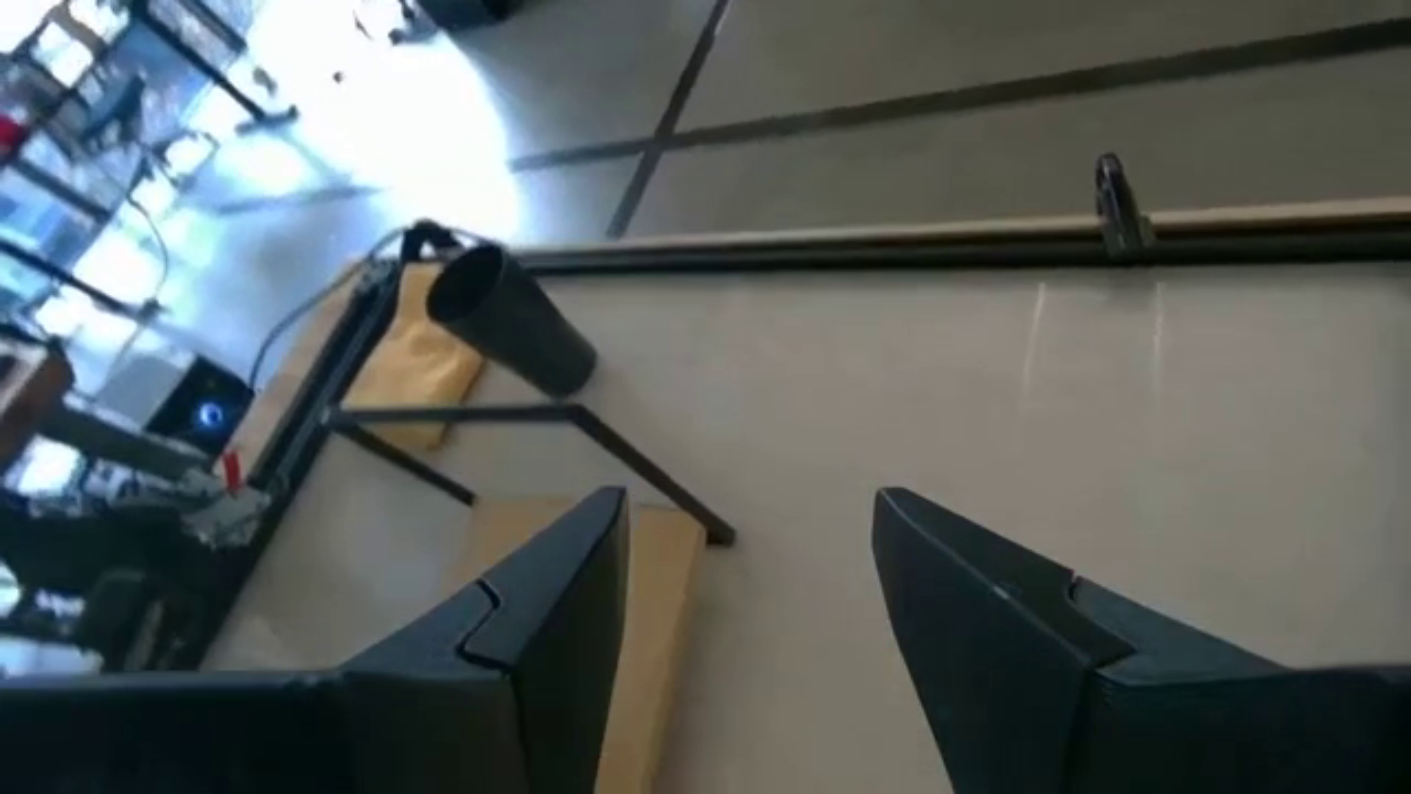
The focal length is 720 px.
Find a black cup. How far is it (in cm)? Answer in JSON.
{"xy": [488, 301], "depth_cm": 50.8}
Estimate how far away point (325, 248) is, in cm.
314.8
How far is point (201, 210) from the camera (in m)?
4.15
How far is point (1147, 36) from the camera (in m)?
1.67
